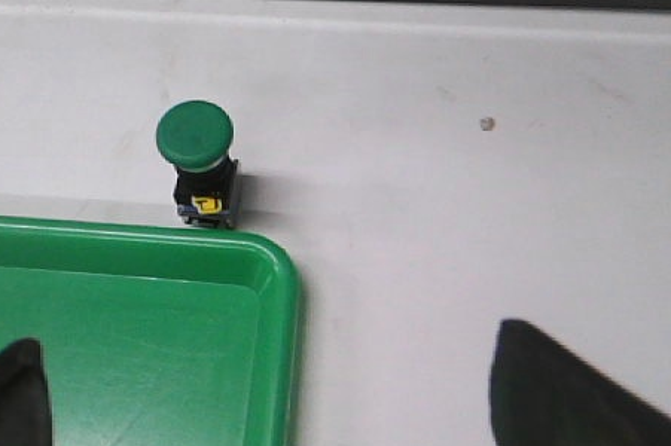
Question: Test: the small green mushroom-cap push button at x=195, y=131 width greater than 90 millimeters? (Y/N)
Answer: N

